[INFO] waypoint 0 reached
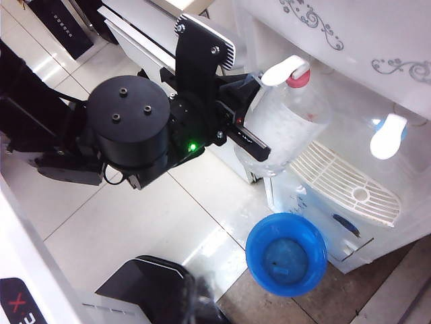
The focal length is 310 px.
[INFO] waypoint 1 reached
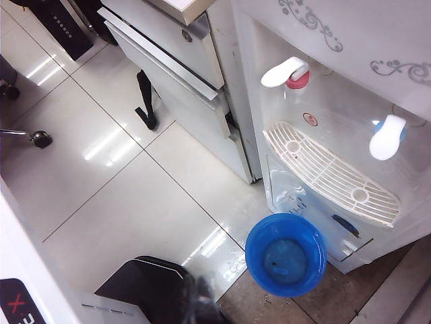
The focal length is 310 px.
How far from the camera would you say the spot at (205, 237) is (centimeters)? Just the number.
108.3

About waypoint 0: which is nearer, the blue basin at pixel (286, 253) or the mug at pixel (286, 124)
mug

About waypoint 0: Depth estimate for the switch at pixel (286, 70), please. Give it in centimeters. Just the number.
28.3

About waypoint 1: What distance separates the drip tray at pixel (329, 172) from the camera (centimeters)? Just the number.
46.1

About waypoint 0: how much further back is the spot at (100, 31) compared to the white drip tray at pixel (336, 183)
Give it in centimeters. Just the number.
117.4

